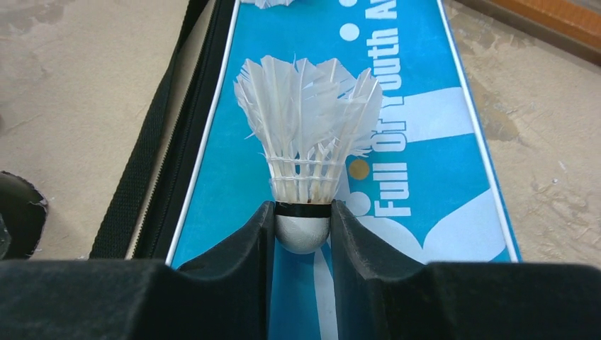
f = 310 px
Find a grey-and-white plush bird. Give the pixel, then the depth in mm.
The camera can't see the grey-and-white plush bird from here.
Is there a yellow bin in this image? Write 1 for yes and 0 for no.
0
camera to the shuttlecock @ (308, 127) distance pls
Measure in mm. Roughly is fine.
Around 124 mm.
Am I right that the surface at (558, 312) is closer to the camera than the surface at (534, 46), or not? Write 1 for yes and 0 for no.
1
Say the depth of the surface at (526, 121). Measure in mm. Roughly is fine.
It's about 201 mm away.
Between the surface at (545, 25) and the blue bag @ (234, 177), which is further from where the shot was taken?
The more distant is the surface at (545, 25).
